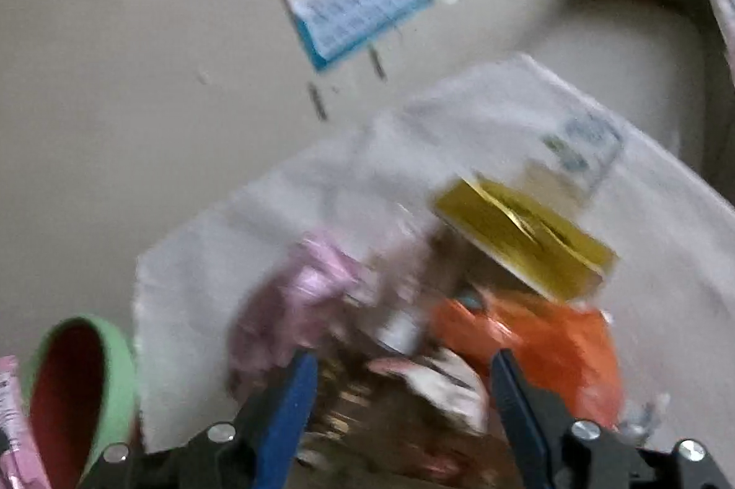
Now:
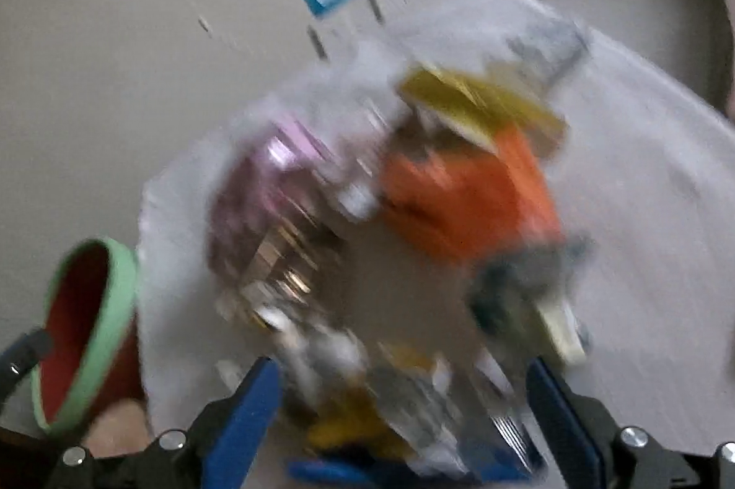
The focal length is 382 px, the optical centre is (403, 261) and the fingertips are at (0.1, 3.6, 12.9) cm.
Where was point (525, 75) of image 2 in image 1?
[569, 187]
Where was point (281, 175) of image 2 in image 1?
[314, 306]
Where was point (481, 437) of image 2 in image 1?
out of view
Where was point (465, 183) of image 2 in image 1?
[524, 341]
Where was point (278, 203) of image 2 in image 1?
[310, 336]
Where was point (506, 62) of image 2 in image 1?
[548, 170]
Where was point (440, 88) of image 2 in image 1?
[484, 209]
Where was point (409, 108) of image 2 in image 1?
[451, 227]
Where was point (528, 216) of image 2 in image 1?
[591, 383]
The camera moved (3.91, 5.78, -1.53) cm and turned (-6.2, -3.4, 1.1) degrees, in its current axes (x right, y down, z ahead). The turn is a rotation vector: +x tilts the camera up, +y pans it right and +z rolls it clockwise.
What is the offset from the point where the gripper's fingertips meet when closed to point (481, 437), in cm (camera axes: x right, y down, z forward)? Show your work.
Match in image 1: out of view, so can't triangulate
Depth by eye ~ 16.4 cm
Right of the camera ~ 3.7 cm
Down from the camera ~ 8.4 cm
From the fingertips = (right, down, depth) - fingertips = (3.7, 8.4, 16.4) - (0.1, 3.6, 12.9) = (3.6, 4.8, 3.5) cm
If I closed now, would that point be between the fingertips? no
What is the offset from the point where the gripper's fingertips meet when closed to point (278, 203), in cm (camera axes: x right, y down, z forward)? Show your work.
Match in image 1: (310, 336)
Lens distortion: small
With the camera's turn undone = (310, 336) rotated by (6.2, 3.4, -1.1) degrees = (336, 295)
Parallax in y = 295 - 203 = 92 px
Pixels from centre = 295 - 261 = 34 px
Depth = (focal length * move down - pixels from centre * move ahead) / parallax = (382 * 5.78 - 34 * (-1.53)) / 92 = (2207.96 - (-52.02)) / 92 = 2259.98 / 92 = 24.6 cm
Right of the camera ~ -8.4 cm
Down from the camera ~ -3.9 cm
From the fingertips = (right, down, depth) - fingertips = (-8.4, -3.9, 24.6) - (0.1, 3.6, 12.9) = (-8.5, -7.5, 11.7) cm
If I closed now, would that point be between the fingertips? no
